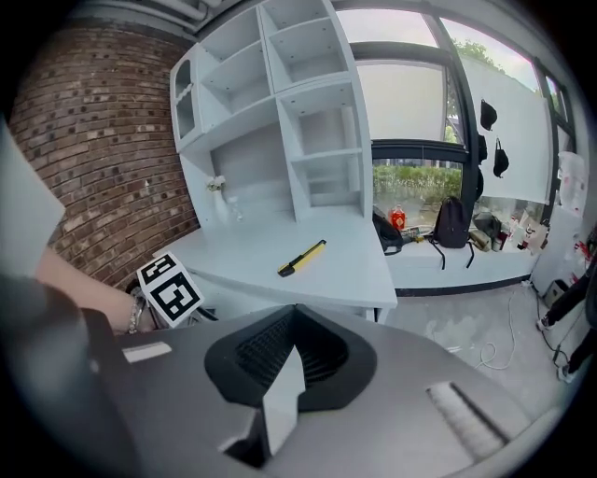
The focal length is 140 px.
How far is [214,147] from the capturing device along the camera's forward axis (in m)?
0.78

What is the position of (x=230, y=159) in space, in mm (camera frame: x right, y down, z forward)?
(-477, -555, 878)

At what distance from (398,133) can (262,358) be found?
1311 mm

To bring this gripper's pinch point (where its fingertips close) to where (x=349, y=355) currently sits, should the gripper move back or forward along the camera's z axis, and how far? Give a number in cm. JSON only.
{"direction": "back", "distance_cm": 5.8}

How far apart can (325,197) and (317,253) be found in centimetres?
46.0

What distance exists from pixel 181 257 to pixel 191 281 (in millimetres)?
445

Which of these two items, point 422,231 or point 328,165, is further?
point 422,231

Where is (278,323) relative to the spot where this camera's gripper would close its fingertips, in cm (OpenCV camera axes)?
(-0.6, 0.4, -2.3)

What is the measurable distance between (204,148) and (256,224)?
67.5 centimetres

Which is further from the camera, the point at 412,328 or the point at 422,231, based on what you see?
the point at 422,231

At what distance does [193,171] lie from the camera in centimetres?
74.2

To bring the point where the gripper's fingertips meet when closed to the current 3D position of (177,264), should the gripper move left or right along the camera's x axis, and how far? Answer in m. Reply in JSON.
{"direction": "left", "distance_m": 0.155}

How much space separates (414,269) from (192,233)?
1499 mm

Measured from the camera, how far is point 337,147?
0.67 metres

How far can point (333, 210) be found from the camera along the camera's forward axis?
65.0 cm

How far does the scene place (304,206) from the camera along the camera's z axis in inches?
25.26

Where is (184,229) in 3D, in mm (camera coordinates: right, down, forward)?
(-797, -51, 831)

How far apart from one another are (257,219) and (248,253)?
1.185ft

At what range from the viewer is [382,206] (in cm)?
107.7

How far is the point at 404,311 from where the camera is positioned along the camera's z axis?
2.654 feet

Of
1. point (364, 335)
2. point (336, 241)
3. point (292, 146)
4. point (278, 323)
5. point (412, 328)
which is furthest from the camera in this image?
point (412, 328)

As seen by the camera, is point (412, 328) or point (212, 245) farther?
point (412, 328)

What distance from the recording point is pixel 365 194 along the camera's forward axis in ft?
1.47

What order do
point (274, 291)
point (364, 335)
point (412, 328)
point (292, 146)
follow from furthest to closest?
point (412, 328) > point (292, 146) > point (274, 291) > point (364, 335)

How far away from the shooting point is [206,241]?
1.890 ft

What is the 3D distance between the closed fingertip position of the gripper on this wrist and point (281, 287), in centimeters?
16.6

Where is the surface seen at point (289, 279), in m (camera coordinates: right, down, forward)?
(-0.016, 0.088, 0.280)
